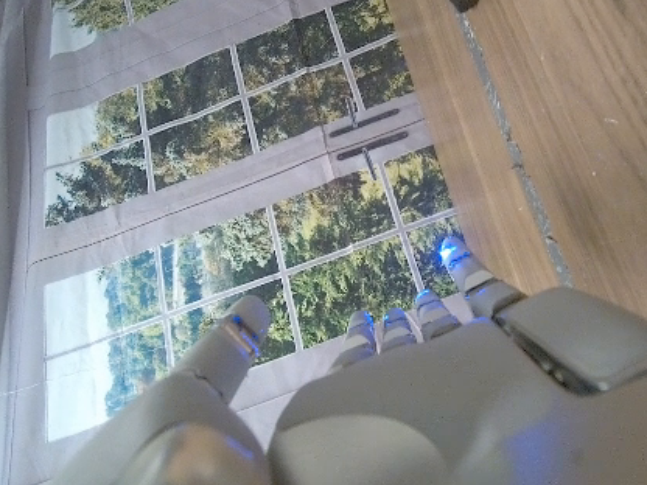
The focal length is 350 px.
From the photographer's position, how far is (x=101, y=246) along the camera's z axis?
2.181 feet

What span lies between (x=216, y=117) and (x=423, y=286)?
47.4 cm

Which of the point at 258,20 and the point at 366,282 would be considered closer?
the point at 366,282

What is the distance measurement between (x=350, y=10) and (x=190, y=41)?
32.4 cm

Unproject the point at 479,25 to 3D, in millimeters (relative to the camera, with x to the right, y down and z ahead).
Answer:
(126, -159, 269)

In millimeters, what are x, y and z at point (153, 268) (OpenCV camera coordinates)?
(-271, 41, 625)

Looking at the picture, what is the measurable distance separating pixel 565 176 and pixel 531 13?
91 mm

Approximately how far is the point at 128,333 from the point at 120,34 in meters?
0.58

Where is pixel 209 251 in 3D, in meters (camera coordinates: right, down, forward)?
(-0.180, 0.015, 0.609)

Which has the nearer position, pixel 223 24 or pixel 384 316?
pixel 384 316

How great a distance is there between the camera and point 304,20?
705 millimetres

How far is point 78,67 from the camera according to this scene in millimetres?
829

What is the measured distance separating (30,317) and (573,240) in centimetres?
78.0

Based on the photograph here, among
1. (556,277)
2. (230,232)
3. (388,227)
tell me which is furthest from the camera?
(230,232)

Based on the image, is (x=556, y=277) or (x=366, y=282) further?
(x=366, y=282)

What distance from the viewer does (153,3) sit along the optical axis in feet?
2.71

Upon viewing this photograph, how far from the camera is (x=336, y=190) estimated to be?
583 millimetres

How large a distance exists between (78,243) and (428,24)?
0.65m

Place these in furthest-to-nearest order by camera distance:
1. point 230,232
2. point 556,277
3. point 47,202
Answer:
point 47,202, point 230,232, point 556,277

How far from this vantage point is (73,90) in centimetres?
80.9

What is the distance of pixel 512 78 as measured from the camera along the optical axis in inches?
9.28

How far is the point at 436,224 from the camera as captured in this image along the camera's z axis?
0.52 meters

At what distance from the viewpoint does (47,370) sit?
610 millimetres
